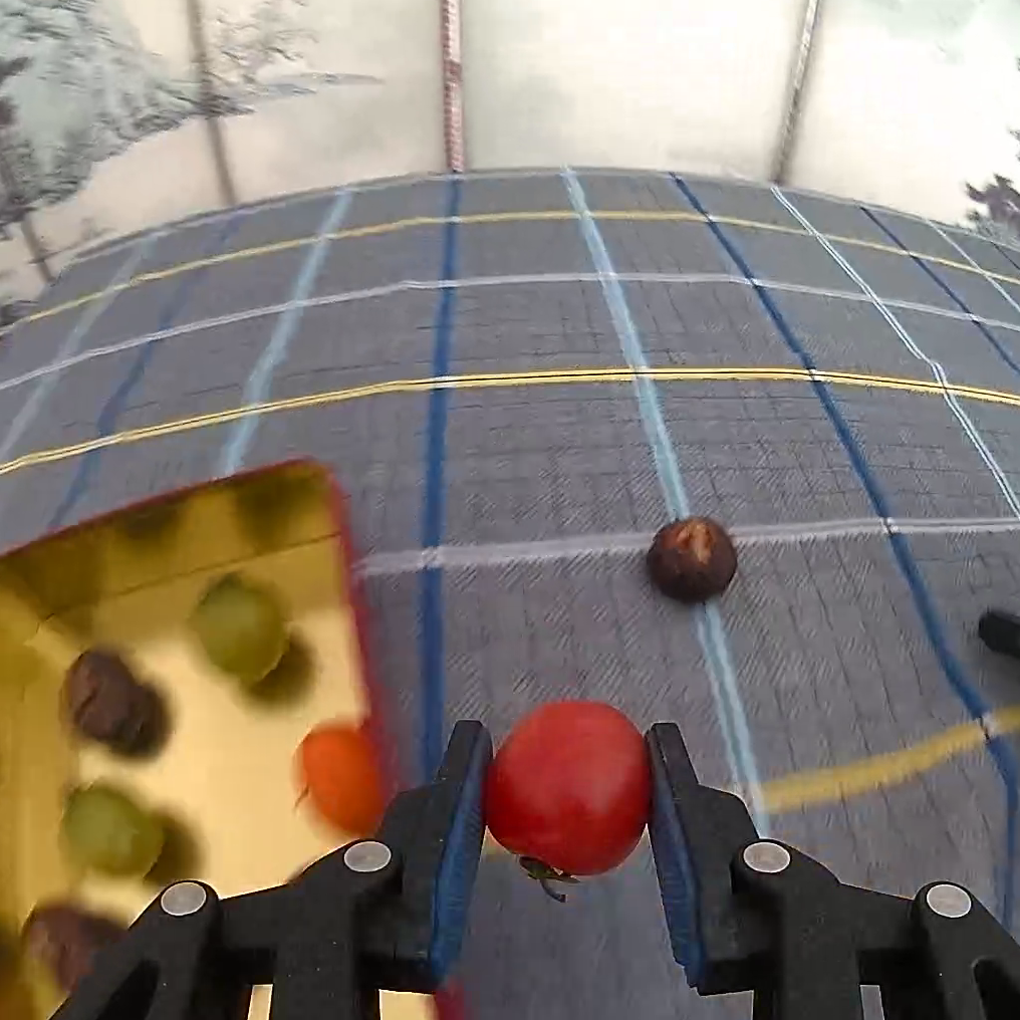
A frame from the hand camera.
Prompt: If y increases upward from the bottom of the image, is the y of the brown round fruit seen at (x=694, y=557) minus the y of the red tomato seen at (x=568, y=788) positive or negative?
Response: positive

Prompt: Someone ordered these by distance from the lens, farthest first: the red tomato seen at (x=568, y=788), then the brown round fruit seen at (x=694, y=557). Is that wrong or correct?
Response: wrong

